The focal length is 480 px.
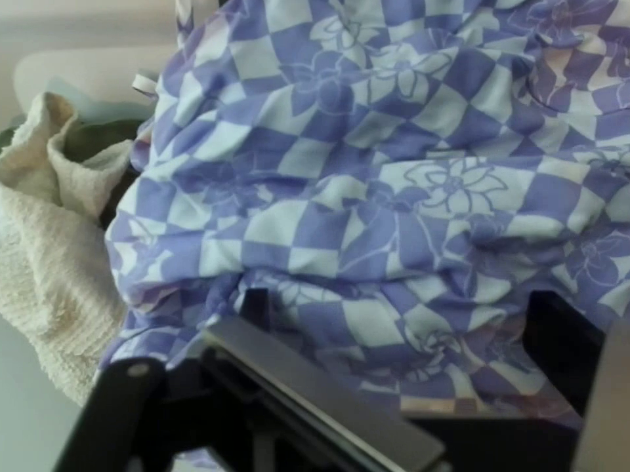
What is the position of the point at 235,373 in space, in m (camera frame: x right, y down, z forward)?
(-0.017, 0.030, 0.103)

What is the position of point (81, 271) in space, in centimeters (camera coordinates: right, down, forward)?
(-11.1, 1.7, 22.8)

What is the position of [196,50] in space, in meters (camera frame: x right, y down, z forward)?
(-0.041, -0.065, 0.167)

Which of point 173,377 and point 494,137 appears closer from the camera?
point 173,377

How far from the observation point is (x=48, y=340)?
10.08 inches

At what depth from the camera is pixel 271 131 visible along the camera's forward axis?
0.152m

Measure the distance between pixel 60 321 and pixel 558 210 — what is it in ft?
0.761

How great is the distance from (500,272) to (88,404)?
0.396 feet

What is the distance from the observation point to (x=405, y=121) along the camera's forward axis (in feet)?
0.514

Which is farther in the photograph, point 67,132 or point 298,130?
point 67,132

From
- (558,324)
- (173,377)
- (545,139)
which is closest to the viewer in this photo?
(173,377)

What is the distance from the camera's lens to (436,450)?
0.072 meters

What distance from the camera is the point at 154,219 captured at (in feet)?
0.531

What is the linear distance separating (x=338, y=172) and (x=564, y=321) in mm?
81

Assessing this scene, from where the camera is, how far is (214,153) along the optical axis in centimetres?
15.4

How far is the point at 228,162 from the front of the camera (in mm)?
156

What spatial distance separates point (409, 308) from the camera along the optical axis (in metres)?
0.146

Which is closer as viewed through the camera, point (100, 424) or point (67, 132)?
point (100, 424)

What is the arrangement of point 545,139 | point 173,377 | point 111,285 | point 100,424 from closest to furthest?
point 100,424 < point 173,377 < point 545,139 < point 111,285

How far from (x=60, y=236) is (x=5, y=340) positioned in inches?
37.08

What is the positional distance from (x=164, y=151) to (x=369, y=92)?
0.072 m

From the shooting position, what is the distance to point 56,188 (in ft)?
0.797

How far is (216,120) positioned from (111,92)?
0.424 feet
